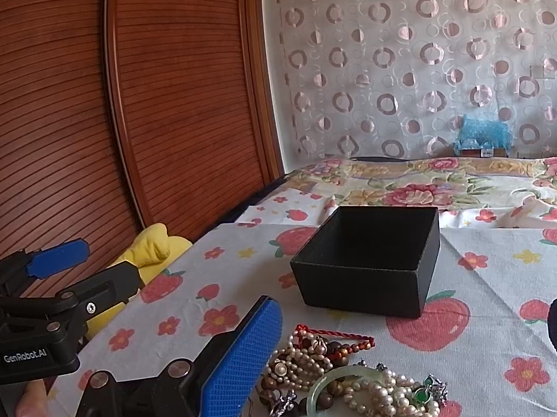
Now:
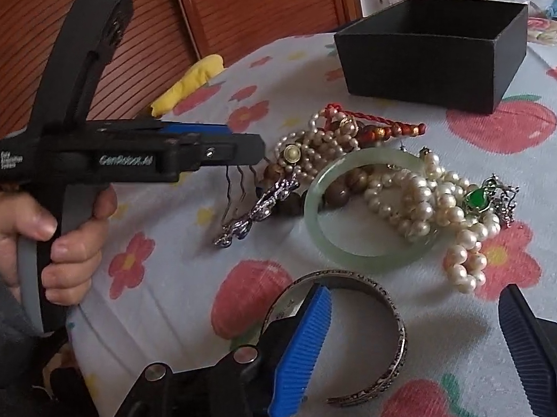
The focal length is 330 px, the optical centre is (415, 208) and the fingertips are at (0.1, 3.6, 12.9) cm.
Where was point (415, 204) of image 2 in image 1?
[382, 404]
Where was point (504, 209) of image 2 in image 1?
[440, 396]
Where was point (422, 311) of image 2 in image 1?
out of view
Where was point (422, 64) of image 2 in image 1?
[363, 290]
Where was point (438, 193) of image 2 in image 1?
[396, 397]
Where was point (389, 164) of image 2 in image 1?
[355, 375]
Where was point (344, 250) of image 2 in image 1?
out of view
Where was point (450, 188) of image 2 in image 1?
[403, 393]
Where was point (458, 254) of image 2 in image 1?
out of view
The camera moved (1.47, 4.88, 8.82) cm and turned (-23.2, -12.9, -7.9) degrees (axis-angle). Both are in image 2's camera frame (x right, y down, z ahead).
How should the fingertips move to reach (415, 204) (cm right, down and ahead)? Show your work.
In image 1: (382, 404)
Lens distortion: too large to triangulate
Estimated depth ≈ 14.8 cm
Right of the camera = (x - centre x) × depth / focal length = (415 - 415) × 14.8 / 330 = 0.0 cm
Down from the camera = (y - centre y) × depth / focal length = (204 - 208) × 14.8 / 330 = -0.2 cm
From the fingertips = (right, down, depth) - fingertips = (0.0, -0.2, 14.8) - (0.1, 3.6, 12.9) = (-0.1, -3.8, 1.9) cm
Between the fingers? no
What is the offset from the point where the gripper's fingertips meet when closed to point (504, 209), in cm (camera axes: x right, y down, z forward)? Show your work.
In image 1: (440, 396)
Lens distortion: too large to triangulate
Estimated depth ≈ 15.6 cm
Right of the camera ≈ 4.4 cm
Down from the camera ≈ 0.0 cm
From the fingertips = (right, down, depth) - fingertips = (4.4, 0.0, 15.6) - (0.1, 3.6, 12.9) = (4.3, -3.6, 2.7) cm
Between the fingers? no
